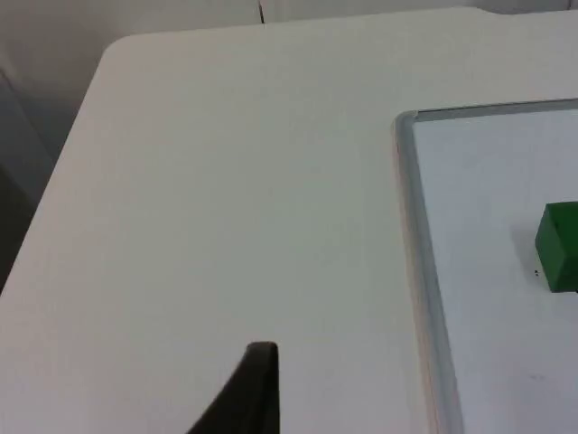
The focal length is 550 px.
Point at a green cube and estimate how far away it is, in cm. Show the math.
Pixel: (560, 247)
Edges: (556, 202), (556, 292)
Apparent size = 292 - 202 = 90 px
Actual size: about 6.8 cm
Depth = focal length * actual size / apparent size = 550 * 6.8 / 90 = 41.6 cm
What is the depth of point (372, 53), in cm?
68.6
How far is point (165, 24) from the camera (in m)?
0.78
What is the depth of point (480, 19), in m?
0.71
